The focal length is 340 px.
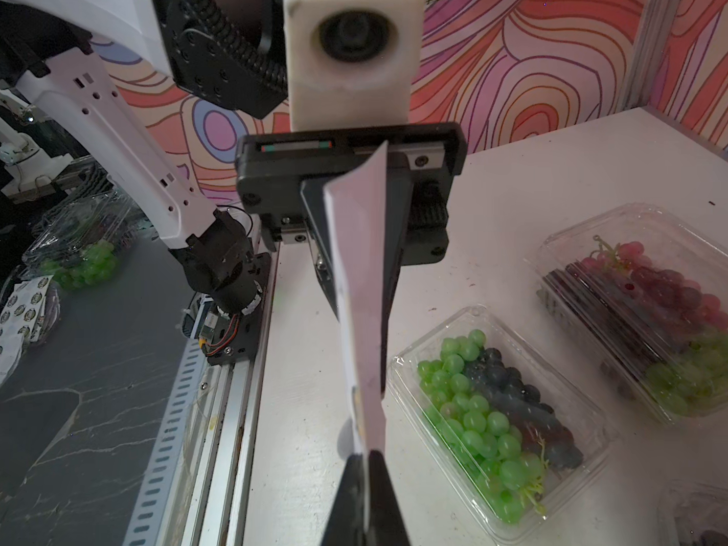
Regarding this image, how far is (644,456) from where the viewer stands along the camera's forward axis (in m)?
0.30

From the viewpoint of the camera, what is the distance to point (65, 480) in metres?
0.42

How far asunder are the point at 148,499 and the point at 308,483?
18.4cm

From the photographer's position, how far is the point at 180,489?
1.241ft

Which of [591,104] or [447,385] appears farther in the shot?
[591,104]

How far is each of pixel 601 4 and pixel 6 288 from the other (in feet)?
3.92

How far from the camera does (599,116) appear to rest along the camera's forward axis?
0.72m

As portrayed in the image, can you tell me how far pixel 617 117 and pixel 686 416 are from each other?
0.57 metres

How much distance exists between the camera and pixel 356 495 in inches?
3.02

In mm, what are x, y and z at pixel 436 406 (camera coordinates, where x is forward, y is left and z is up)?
(336, -71, -123)

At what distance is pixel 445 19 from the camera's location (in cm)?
59.2

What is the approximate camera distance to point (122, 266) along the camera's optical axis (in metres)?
0.70

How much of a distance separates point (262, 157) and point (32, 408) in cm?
61.4

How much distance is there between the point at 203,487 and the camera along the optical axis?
375 millimetres

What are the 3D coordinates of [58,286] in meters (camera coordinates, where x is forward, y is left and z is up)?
(0.653, 0.573, -0.024)

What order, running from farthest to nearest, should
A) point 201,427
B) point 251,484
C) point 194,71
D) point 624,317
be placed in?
point 201,427
point 251,484
point 624,317
point 194,71

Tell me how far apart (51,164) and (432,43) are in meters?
1.21

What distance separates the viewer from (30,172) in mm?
1073

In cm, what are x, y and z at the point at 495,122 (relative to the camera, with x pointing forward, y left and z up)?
(71.6, -27.4, 29.2)

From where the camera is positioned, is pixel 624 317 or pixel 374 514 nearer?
pixel 374 514

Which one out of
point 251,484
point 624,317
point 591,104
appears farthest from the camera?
point 591,104

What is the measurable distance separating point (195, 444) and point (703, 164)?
0.80 m

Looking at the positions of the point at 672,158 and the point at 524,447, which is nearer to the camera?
the point at 524,447
